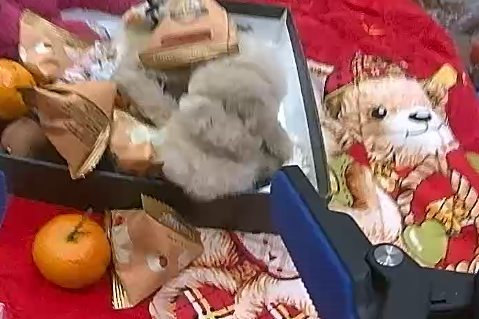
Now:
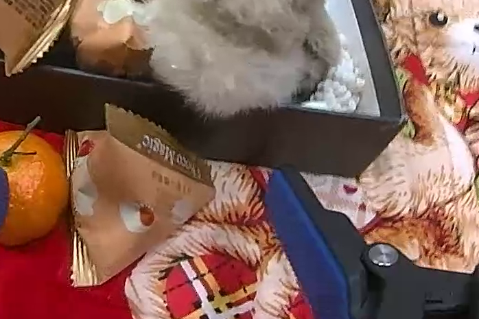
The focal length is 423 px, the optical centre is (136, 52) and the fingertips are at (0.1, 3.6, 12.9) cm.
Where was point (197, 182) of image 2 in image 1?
[193, 242]
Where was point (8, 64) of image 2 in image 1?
[72, 171]
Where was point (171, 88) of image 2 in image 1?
[175, 184]
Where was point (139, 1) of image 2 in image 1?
[153, 127]
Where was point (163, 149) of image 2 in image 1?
[173, 221]
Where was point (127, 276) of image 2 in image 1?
[150, 301]
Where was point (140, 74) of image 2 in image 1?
[156, 176]
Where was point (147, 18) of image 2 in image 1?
[159, 141]
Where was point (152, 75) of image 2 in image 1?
[164, 177]
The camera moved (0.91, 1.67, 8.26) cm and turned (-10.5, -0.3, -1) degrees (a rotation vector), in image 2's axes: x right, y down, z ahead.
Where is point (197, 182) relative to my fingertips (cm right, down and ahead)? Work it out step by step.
Match in image 1: (193, 242)
Lens distortion: too large to triangulate
Estimated depth ≈ 13.7 cm
Right of the camera ≈ 2.1 cm
Down from the camera ≈ 4.4 cm
From the fingertips = (right, down, depth) - fingertips = (2.1, 4.4, 13.7) - (0.1, 3.6, 12.9) = (2.0, 0.8, 0.8) cm
Between the fingers? maybe
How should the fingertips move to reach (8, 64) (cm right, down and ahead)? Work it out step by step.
Match in image 1: (72, 171)
Lens distortion: small
With the camera's turn undone = (72, 171) rotated by (10.5, 0.3, 1) degrees = (75, 89)
Disparity in x = 75 - 8 = 67 px
Pixels from centre = 75 - 136 = -61 px
Depth = (focal length · move right - pixels from centre · move ahead) / disparity = (423 · 0.91 - (-61) · 8.26) / 67 = (384.93 - (-503.86)) / 67 = 888.79 / 67 = 13.3 cm
Right of the camera = (x - centre x) · depth / focal length = (8 - 136) · 13.3 / 423 = -4.0 cm
Down from the camera = (y - centre y) · depth / focal length = (64 - 52) · 13.3 / 423 = 0.4 cm
From the fingertips = (right, down, depth) - fingertips = (-4.0, 0.4, 13.3) - (0.1, 3.6, 12.9) = (-4.1, -3.2, 0.4) cm
Between the fingers? no
